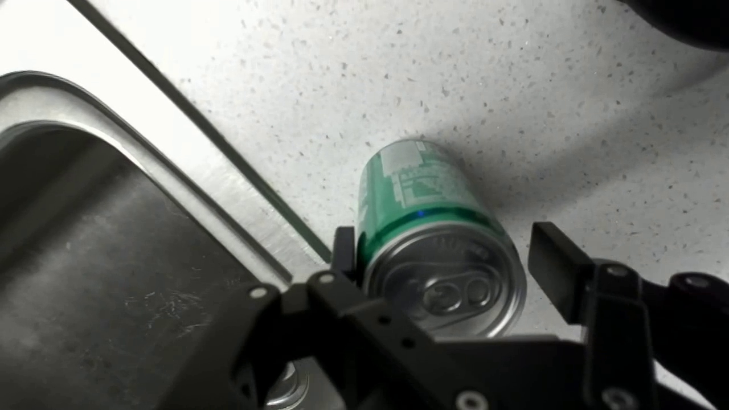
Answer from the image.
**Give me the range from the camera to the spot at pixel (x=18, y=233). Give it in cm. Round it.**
37 cm.

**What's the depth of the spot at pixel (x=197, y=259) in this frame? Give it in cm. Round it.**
40 cm.

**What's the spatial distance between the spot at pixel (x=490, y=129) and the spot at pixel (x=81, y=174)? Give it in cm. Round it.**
32 cm.

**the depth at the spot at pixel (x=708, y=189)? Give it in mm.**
231 mm.

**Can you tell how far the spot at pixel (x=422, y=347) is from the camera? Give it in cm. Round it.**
8 cm.

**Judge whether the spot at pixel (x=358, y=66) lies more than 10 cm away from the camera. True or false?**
True.

